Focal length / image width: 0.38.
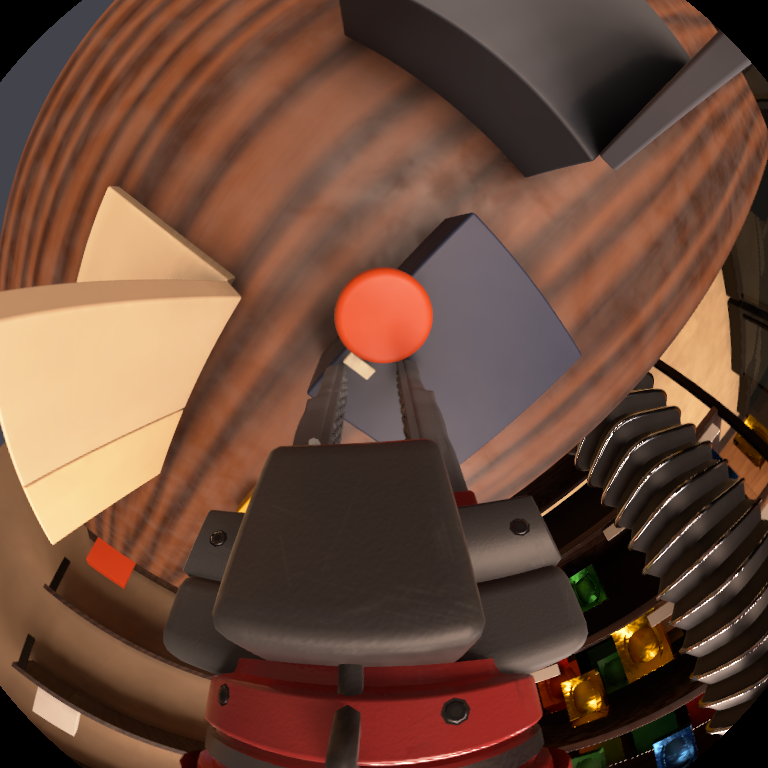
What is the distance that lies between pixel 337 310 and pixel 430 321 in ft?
0.134

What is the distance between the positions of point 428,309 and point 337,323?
0.040 meters

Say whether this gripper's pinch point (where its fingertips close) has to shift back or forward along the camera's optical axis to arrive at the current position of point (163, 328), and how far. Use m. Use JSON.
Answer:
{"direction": "back", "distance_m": 0.039}

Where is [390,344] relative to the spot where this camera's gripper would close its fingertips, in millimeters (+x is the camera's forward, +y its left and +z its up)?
(-38, -10, 13)

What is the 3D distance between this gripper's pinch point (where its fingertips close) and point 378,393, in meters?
0.013

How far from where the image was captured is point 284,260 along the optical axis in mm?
190

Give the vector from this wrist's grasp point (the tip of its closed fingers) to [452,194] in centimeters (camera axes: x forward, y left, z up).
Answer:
(0.3, -5.5, 12.7)

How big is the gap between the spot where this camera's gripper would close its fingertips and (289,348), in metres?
0.089

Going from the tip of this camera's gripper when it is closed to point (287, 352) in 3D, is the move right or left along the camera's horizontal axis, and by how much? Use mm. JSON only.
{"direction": "left", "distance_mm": 69}

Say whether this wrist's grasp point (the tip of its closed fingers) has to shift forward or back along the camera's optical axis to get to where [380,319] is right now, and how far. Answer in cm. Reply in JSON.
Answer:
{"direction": "back", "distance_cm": 4.4}

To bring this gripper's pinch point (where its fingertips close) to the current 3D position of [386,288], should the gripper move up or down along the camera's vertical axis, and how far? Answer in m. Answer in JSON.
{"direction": "up", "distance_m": 0.035}

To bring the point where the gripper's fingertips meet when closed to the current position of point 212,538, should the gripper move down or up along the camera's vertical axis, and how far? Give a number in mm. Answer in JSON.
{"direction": "down", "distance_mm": 40}

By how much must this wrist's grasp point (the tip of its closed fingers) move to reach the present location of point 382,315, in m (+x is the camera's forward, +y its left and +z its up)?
(-0.044, -0.006, 0.024)

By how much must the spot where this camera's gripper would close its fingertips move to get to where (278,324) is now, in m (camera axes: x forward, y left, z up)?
(0.044, 0.074, 0.041)

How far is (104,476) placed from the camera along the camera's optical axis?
6.00 inches

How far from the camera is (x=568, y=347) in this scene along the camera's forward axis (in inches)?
6.46

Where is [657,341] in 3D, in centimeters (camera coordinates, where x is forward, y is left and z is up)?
(22.7, -30.8, 4.8)

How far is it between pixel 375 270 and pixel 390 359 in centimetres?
4.1

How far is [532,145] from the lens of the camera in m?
0.121

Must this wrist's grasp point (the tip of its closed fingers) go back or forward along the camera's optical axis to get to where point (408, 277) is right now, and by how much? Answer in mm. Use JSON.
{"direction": "back", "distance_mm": 50}
